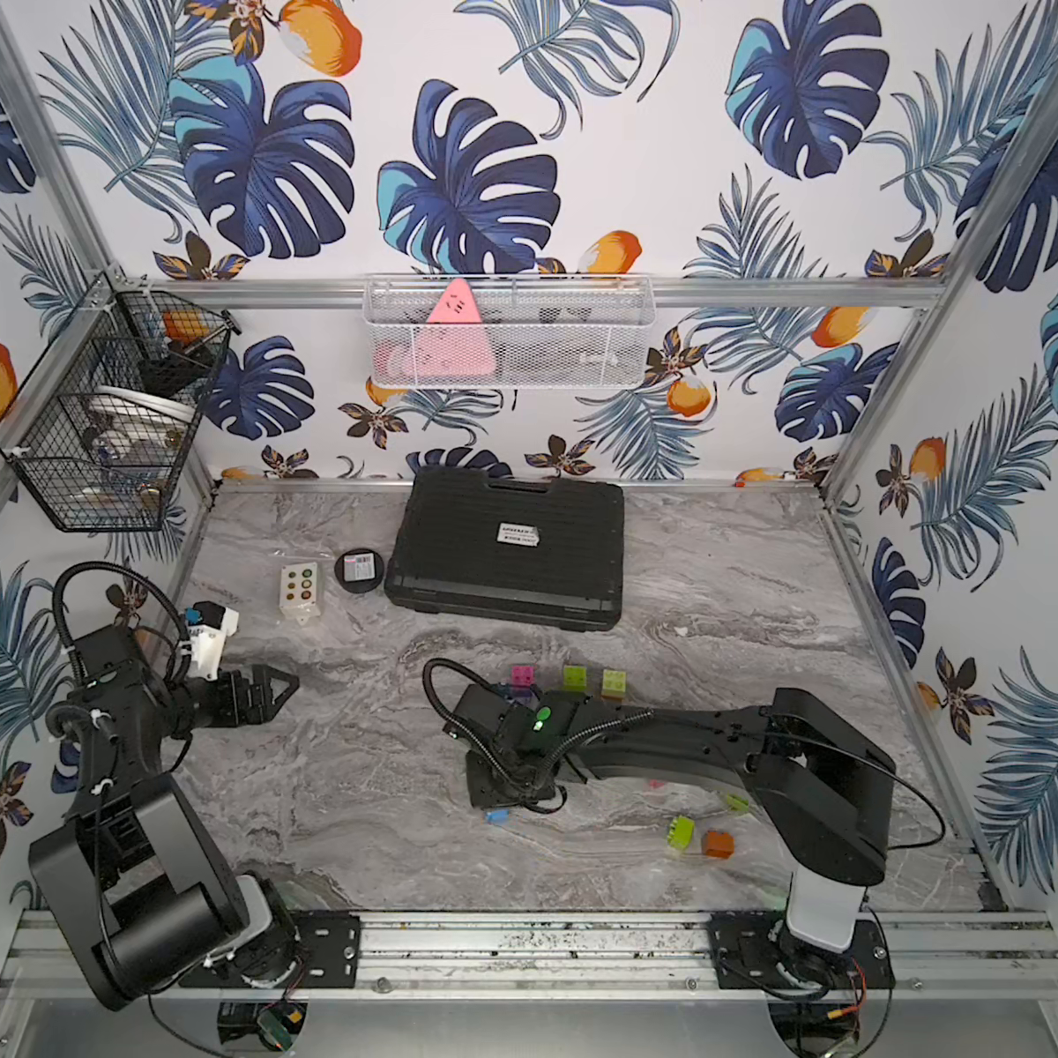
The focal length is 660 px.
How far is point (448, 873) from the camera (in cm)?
82.5
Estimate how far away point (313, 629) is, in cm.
104.4
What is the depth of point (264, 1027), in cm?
72.1
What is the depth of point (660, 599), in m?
1.086
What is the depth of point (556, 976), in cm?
75.1
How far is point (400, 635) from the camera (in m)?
1.039
